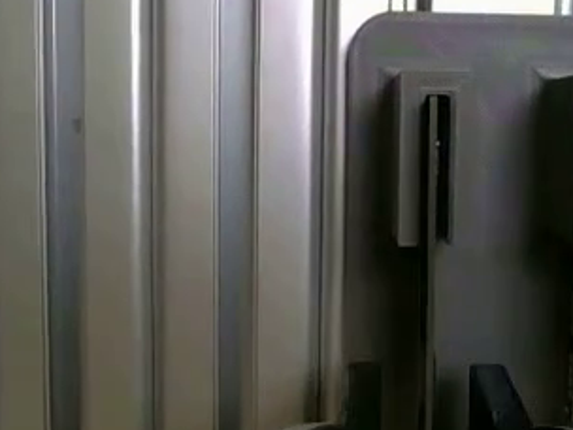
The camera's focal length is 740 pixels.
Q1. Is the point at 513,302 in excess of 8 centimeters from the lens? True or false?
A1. true

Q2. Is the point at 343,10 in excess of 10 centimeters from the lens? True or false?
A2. true

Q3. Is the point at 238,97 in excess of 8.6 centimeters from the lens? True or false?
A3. true

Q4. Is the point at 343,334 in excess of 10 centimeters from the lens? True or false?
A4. true

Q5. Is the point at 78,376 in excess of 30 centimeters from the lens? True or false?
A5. false

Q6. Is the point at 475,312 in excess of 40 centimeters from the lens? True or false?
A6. false

